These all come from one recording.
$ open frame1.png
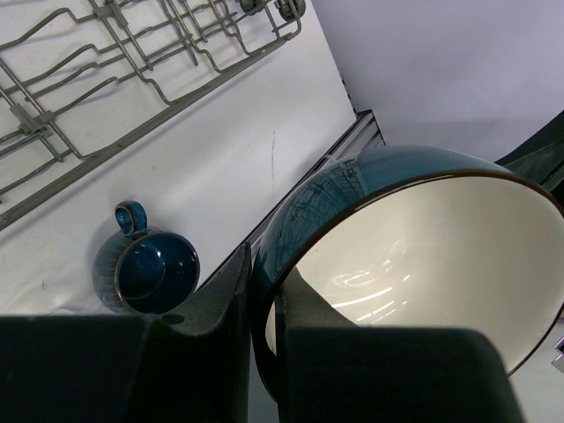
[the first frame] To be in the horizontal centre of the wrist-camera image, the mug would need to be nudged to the right.
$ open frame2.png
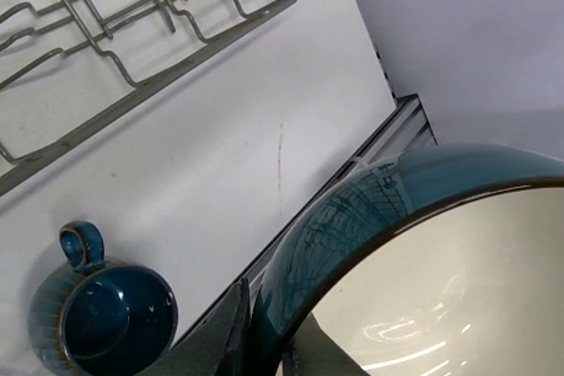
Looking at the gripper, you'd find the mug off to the left in this shot.
